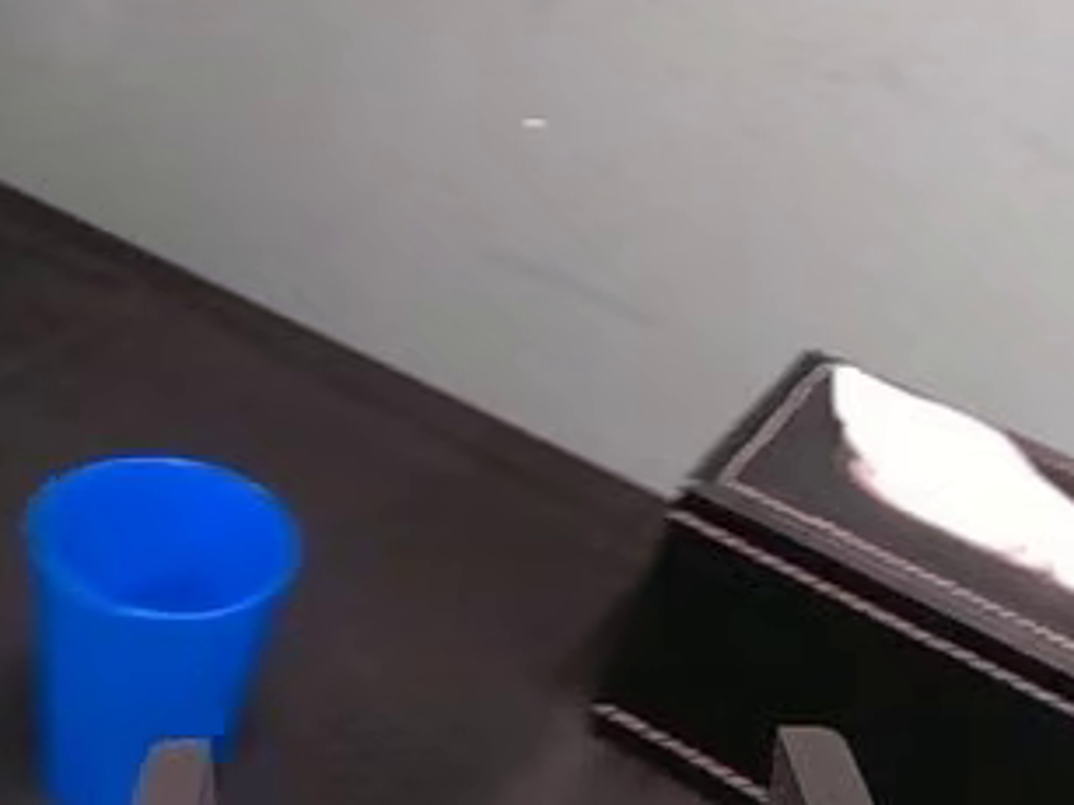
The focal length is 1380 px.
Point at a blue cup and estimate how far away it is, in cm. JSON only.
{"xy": [162, 558], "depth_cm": 37.5}
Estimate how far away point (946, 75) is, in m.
0.70
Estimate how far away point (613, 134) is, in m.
0.80
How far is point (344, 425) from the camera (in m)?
0.56
